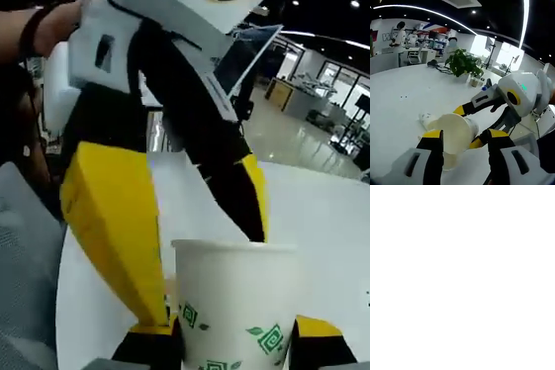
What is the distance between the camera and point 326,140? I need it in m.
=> 3.62 m
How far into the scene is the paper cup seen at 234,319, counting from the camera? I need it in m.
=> 0.06 m
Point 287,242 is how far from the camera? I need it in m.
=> 0.38 m
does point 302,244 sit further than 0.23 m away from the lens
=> Yes
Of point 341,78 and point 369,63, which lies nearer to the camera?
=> Point 369,63
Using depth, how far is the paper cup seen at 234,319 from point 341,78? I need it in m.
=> 6.44 m
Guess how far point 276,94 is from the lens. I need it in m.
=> 4.15 m
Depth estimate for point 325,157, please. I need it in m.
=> 2.79 m
